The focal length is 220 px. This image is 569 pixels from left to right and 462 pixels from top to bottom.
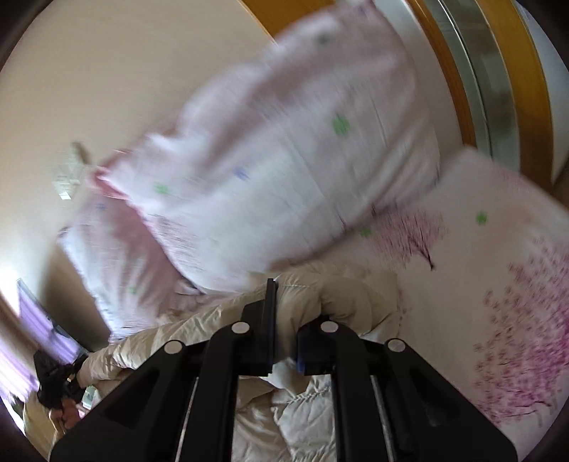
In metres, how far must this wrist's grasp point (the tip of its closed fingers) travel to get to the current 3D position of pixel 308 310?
0.037

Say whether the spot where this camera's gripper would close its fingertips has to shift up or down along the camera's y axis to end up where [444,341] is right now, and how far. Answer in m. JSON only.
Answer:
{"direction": "down", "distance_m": 0.071}

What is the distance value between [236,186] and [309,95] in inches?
5.22

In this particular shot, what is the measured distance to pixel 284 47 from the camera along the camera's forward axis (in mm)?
165

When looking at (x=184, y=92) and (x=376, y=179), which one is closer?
(x=376, y=179)

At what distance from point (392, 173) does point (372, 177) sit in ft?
0.106

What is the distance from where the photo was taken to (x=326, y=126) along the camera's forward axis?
0.677 ft

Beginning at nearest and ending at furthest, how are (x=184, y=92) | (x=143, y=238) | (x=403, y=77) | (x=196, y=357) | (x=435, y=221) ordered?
(x=196, y=357) < (x=403, y=77) < (x=435, y=221) < (x=184, y=92) < (x=143, y=238)

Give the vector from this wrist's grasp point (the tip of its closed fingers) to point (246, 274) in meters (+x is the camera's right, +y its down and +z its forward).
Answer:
(-0.057, 0.028, 0.205)

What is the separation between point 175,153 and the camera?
0.706 ft

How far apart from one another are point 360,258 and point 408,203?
0.404 feet

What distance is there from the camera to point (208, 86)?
189 millimetres

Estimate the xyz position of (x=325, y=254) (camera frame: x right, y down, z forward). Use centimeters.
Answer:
(6.5, 3.4, 33.4)

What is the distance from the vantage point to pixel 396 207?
30.6 cm

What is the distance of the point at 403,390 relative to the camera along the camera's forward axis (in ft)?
0.153

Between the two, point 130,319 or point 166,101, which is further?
point 130,319

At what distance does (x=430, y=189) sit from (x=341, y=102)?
0.730ft

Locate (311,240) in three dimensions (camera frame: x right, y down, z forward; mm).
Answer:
(39, 11, 297)

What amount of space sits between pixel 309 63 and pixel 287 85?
3.5cm

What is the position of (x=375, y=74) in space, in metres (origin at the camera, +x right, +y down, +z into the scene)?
(0.104, -0.177, 0.182)

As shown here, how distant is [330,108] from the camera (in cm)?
19.7

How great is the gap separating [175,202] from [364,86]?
270mm

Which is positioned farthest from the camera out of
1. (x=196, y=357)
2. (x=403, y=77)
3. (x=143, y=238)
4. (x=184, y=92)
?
(x=143, y=238)

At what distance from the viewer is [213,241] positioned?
30.9cm

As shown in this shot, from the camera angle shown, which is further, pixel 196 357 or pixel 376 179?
pixel 376 179

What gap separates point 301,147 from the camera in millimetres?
218

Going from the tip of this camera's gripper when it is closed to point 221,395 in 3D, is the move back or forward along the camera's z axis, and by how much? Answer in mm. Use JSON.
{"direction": "back", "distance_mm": 83}
